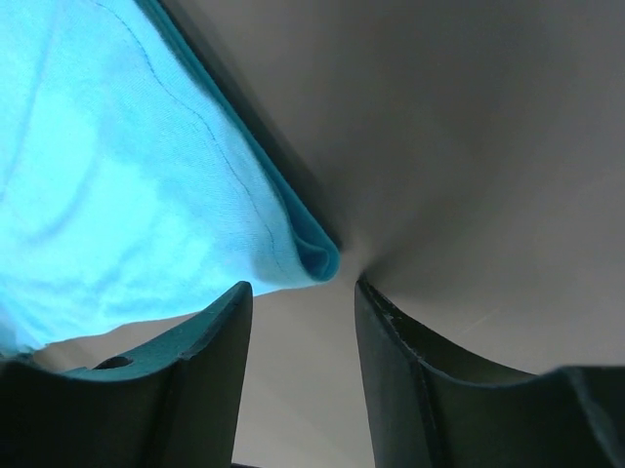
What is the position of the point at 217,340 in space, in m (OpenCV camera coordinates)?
(-0.023, 0.025, 0.091)

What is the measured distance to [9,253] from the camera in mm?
305

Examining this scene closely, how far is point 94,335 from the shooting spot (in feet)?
1.169

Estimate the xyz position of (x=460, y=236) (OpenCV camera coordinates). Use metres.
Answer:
(0.044, 0.000, 0.115)

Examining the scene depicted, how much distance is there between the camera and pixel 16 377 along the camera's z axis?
0.110ft

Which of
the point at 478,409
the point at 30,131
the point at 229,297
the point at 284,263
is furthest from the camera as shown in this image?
the point at 30,131

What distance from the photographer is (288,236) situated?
0.435 feet

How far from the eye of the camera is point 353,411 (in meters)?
0.221

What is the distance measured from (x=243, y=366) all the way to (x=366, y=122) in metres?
0.087

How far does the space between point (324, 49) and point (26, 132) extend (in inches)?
6.30

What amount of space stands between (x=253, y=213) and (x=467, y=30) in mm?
85

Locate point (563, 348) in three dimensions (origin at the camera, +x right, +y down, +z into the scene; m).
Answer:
(0.083, 0.037, 0.124)

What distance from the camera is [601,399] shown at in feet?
0.105

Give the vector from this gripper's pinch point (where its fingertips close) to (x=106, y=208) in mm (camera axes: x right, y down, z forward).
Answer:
(-97, -34, 38)

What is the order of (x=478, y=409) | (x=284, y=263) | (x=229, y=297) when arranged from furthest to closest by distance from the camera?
1. (x=284, y=263)
2. (x=229, y=297)
3. (x=478, y=409)

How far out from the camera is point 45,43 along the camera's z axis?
0.136 metres

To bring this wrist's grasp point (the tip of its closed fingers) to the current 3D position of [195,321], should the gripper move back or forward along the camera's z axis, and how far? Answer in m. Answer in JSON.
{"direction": "back", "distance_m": 0.048}

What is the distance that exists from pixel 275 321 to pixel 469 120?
0.445 feet

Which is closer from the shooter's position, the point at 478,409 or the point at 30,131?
the point at 478,409

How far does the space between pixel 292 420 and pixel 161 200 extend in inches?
7.49

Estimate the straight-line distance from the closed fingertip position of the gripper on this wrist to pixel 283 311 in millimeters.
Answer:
40

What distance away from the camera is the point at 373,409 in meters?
0.111

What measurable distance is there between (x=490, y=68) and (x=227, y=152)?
8.0cm

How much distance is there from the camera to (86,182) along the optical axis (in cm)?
18.1

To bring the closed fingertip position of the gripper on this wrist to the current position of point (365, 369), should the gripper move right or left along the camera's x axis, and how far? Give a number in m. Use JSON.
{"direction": "right", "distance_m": 0.021}

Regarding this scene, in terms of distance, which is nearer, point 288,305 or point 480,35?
point 480,35

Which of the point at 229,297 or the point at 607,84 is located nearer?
the point at 607,84
